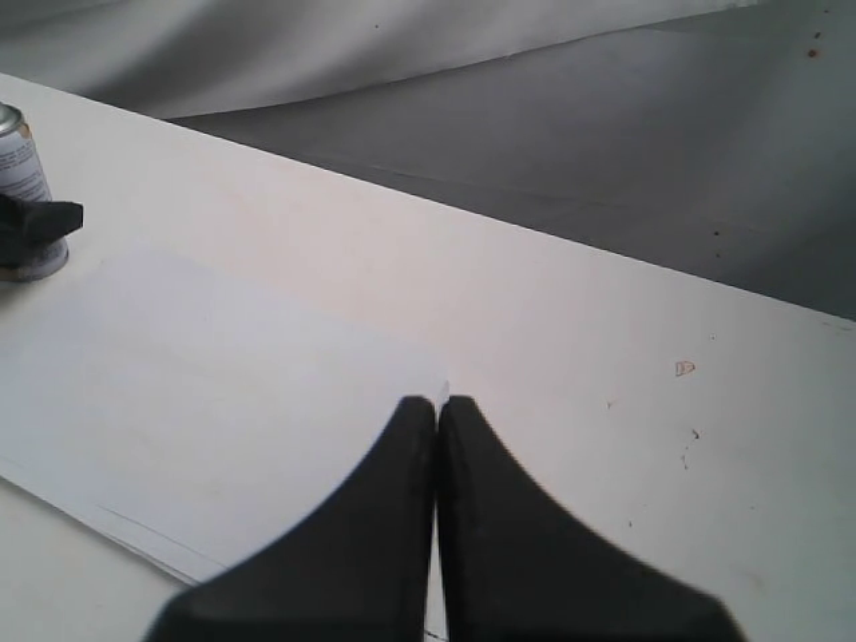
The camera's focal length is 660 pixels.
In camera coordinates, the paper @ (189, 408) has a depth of 459 millimeters.
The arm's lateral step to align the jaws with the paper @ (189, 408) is 163 millimeters to the left.
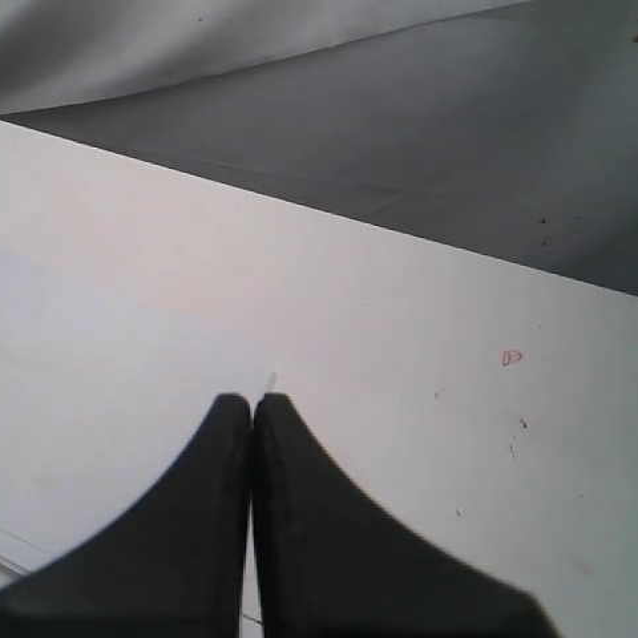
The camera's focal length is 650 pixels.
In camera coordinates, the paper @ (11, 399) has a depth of 461 millimeters.
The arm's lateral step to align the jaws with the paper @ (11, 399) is 160 millimeters to the left.
